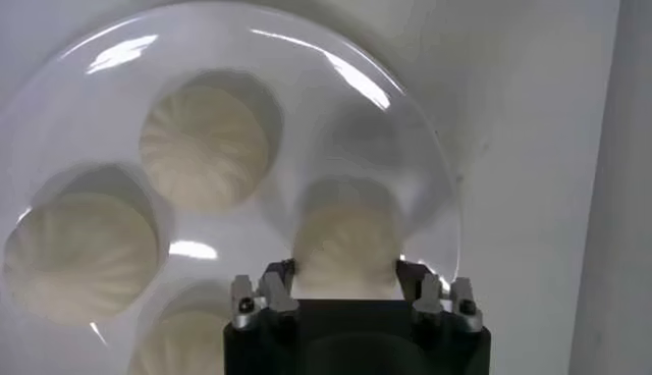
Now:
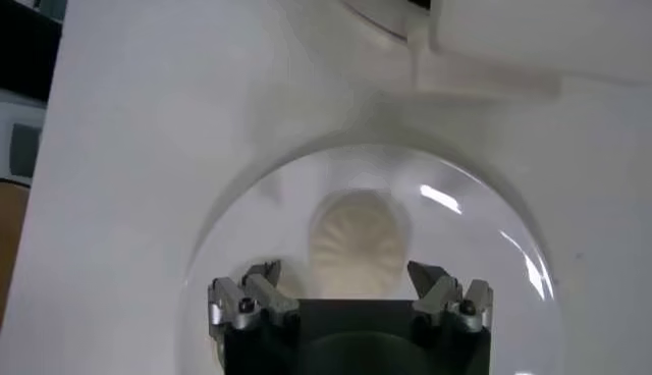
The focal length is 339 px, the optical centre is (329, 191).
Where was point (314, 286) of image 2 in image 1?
[164, 199]
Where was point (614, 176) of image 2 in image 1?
[526, 52]
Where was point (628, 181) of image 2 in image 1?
[540, 58]
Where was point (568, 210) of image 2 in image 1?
[474, 93]
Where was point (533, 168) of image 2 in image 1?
[433, 43]
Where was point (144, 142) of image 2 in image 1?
out of view
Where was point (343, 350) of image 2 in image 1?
on the gripper
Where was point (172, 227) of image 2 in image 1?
out of view
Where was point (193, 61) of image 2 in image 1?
out of view
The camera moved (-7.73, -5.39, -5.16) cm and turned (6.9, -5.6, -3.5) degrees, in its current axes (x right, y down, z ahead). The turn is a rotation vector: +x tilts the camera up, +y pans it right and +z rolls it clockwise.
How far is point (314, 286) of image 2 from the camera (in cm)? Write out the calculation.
In image 1: (164, 199)
Lens distortion: small
Without the rotation = (164, 199) rotated by (-6.9, 5.6, 3.5) degrees = (201, 230)
Parallax in x = 201 − 314 = -113 px
Pixels from centre = 201 − 329 = -128 px
Depth = (focal length × move right − pixels from centre × move ahead) / parallax = (339 × (-7.73) − (-128) × (-5.16)) / (-113) = (-2620.47 − 660.48) / (-113) = -3280.95 / (-113) = 29.0 cm
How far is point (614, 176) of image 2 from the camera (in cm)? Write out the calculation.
In image 1: (526, 52)
Lens distortion: small
Without the rotation = (526, 52) rotated by (-6.9, 5.6, 3.5) degrees = (571, 104)
Parallax in y = 104 − 176 = -72 px
Pixels from centre = 104 − 191 = -87 px
Depth = (focal length × move down − pixels from centre × move ahead) / parallax = (339 × (-5.39) − (-87) × (-5.16)) / (-72) = (-1827.21 − 448.92) / (-72) = -2276.13 / (-72) = 31.6 cm
